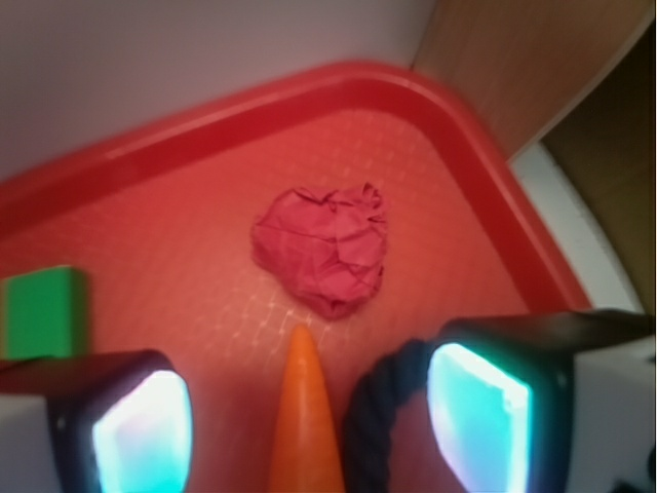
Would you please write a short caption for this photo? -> A robot gripper reaches over a red tray holding a few small, colourful objects.
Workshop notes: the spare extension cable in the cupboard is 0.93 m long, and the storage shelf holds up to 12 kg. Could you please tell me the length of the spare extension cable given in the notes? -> The spare extension cable is 0.93 m long.
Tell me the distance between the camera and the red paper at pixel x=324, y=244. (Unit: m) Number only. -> 0.107
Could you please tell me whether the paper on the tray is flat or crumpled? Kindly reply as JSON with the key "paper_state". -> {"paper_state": "crumpled"}
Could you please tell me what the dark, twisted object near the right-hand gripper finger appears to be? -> It appears to be a piece of dark twisted rope.
